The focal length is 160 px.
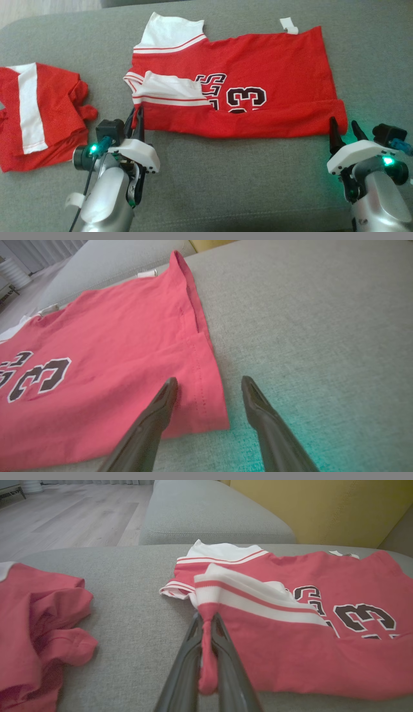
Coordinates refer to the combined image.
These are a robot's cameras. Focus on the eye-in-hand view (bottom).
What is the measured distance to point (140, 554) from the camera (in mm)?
284

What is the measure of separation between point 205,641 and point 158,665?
3.11 inches

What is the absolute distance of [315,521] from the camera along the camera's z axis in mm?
531

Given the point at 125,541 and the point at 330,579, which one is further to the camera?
the point at 125,541

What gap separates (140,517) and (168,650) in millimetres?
1703

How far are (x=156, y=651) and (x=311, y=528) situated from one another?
663 mm

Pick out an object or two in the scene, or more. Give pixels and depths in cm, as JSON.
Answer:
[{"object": "red cloth", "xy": [207, 647], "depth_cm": 7.9}, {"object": "yellow backrest", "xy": [322, 509], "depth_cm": 50.1}]

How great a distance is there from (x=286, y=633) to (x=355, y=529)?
0.624 meters

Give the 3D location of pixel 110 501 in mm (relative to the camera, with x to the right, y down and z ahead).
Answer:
(-1160, -1219, 1842)

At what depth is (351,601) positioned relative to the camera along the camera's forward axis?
208mm

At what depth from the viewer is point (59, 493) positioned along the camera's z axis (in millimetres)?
2070

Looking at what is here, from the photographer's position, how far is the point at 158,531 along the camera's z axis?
18.66 inches

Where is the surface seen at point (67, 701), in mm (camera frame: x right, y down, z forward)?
(-106, 76, 114)

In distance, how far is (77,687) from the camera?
12.1 centimetres

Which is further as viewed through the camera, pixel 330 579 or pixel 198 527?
pixel 198 527

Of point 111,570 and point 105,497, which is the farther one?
point 105,497

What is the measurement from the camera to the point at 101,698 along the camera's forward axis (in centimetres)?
11.8

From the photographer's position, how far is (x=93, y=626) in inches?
6.34
